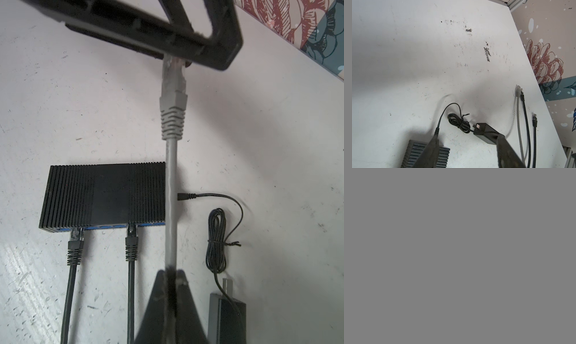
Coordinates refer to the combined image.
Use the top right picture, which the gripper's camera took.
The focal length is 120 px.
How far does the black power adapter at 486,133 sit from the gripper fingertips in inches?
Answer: 7.2
